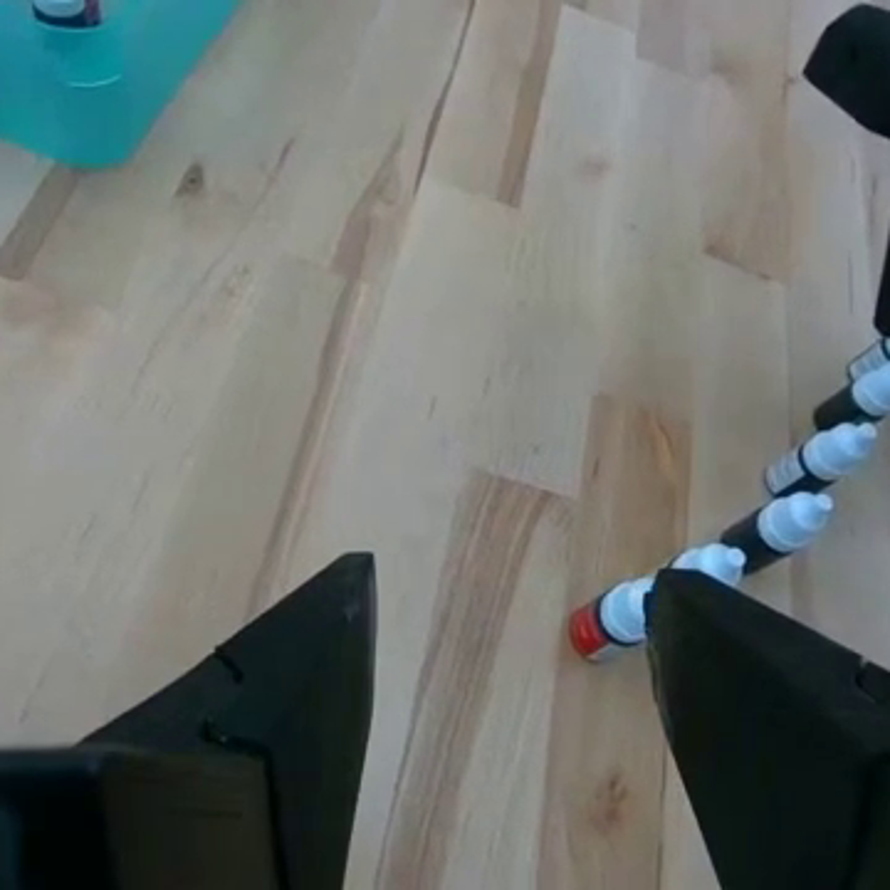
(1) If each object's y is its pixel distance from the top edge of the image, which is nearer zero, the tiny white-capped bottle near (606,626) or the small white-capped bottle near (881,391)?
(A) the tiny white-capped bottle
(B) the small white-capped bottle
Solution: B
(2) If an object at the centre and the small white-capped bottle near (881,391) were listed from left to right, would the small white-capped bottle near (881,391) be listed before or after the centre object?
(A) after
(B) before
Solution: A
(3) To guide a person at the camera from the tiny white-capped bottle near (606,626) to the small white-capped bottle near (881,391), do I say go right or left?
(A) left
(B) right
Solution: B
